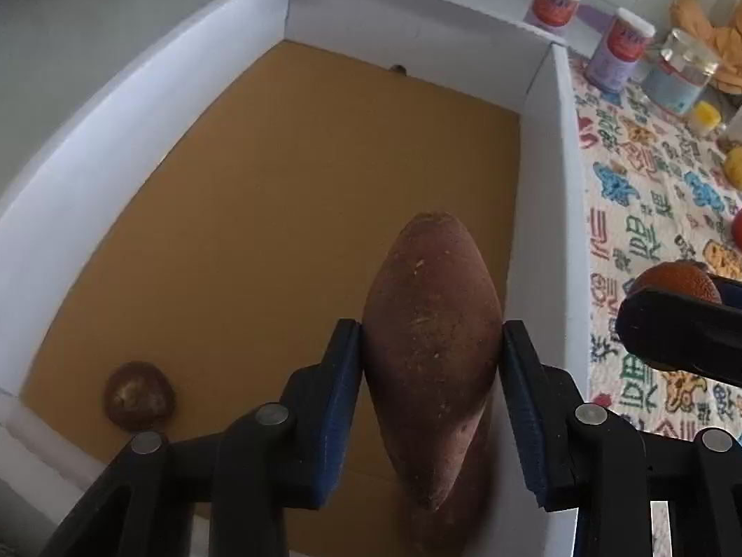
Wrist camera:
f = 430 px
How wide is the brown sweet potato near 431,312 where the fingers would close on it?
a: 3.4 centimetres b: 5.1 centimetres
a
